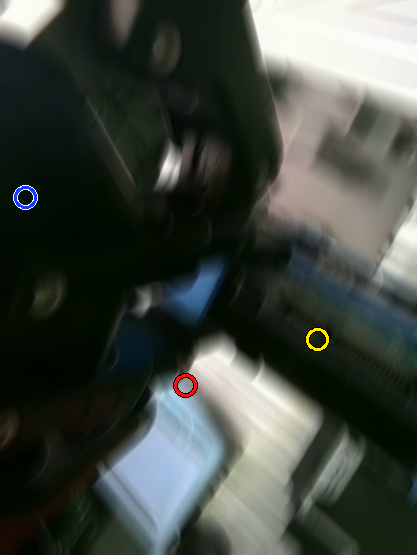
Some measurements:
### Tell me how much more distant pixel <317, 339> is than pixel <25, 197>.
0.056 m behind.

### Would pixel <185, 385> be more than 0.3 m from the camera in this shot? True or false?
True.

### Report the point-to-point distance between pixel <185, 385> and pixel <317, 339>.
Around 0.470 m.

